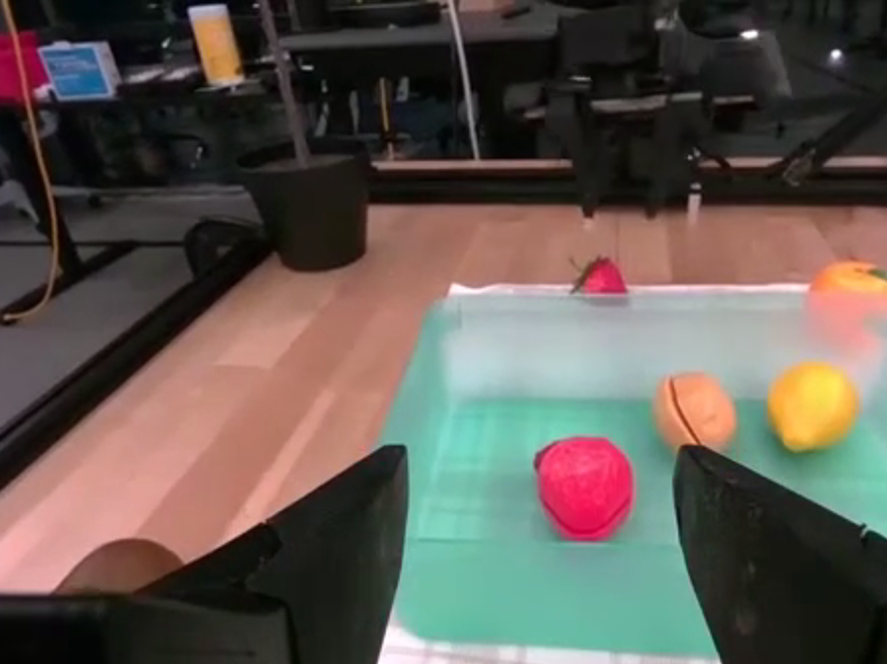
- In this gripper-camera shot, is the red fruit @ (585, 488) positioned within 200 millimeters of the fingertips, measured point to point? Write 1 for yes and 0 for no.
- 1
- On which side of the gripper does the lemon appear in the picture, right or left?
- Right
